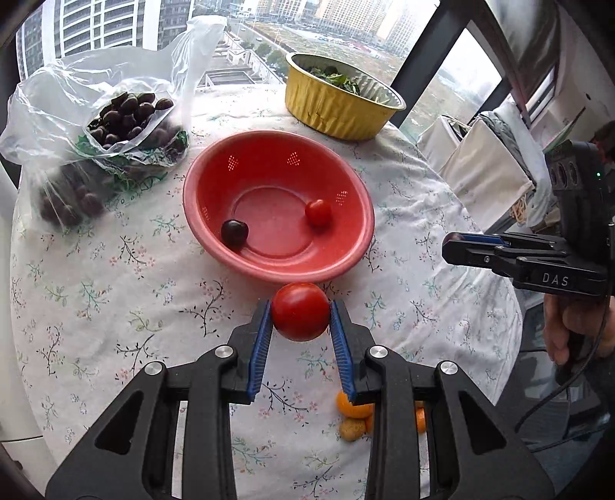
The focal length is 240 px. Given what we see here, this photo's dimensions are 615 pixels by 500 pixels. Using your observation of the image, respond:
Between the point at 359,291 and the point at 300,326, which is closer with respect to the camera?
the point at 300,326

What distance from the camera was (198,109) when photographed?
0.34 meters

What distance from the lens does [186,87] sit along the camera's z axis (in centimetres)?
23.8

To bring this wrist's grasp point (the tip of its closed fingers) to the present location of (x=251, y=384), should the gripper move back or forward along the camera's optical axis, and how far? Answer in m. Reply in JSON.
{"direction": "back", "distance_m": 0.063}

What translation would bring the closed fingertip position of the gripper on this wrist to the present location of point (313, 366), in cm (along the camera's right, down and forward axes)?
(1.4, 8.2, 8.0)

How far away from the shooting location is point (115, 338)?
161 millimetres

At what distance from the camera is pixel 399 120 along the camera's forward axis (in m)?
0.76

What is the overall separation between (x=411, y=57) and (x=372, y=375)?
0.92 meters

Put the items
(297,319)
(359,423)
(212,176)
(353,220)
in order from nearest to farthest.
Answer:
(297,319)
(359,423)
(212,176)
(353,220)

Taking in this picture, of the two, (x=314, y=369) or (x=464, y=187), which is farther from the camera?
(x=464, y=187)

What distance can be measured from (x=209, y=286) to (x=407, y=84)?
874mm

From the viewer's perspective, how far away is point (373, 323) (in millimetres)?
247

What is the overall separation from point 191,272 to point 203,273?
0.01 m

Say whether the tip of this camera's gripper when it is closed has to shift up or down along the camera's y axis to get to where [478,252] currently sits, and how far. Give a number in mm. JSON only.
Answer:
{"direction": "up", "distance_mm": 30}

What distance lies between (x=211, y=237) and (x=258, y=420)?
16.8 cm

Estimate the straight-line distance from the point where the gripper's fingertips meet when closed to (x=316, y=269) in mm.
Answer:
73

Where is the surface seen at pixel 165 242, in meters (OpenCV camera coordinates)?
(-0.143, -0.004, 0.223)

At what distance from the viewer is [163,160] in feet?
0.81

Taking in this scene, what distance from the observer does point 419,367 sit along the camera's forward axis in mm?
72

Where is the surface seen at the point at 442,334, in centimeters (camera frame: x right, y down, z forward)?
(19.2, 11.8, 26.2)

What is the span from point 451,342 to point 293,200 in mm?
289

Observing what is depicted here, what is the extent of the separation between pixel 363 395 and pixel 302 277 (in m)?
0.13

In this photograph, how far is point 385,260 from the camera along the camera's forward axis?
0.29m

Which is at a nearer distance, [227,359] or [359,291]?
[227,359]

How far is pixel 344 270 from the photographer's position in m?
0.20

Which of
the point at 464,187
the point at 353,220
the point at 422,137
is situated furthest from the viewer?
the point at 422,137

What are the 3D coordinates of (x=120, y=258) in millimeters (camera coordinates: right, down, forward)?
(-190, 13, 198)
